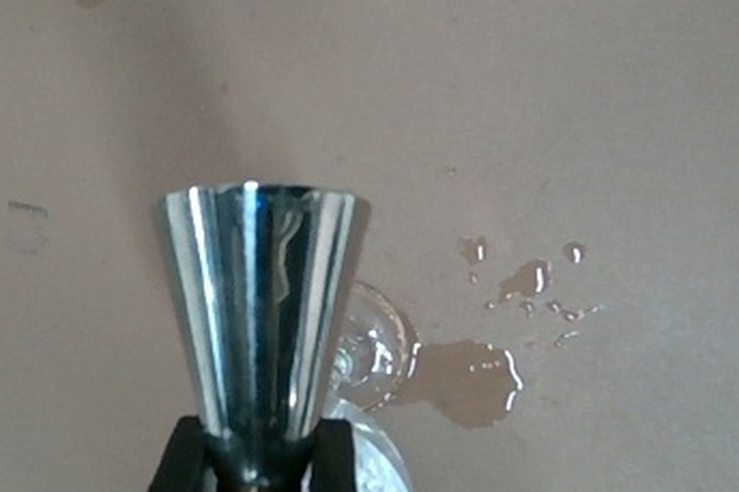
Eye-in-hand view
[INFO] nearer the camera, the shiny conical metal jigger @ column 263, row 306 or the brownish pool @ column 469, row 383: The shiny conical metal jigger.
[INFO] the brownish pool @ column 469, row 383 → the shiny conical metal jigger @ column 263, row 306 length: 28 centimeters.
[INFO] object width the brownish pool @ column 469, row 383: 5 centimeters.
